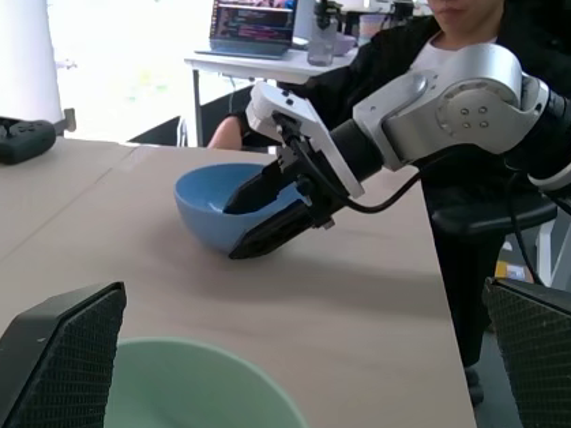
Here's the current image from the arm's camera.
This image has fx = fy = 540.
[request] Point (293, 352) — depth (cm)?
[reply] 36.4 centimeters
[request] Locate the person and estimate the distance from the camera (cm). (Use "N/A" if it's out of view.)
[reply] (465, 6), 94.3 centimeters
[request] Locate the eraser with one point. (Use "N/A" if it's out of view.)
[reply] N/A
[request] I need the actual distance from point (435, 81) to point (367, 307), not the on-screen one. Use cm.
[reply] 17.2 centimeters
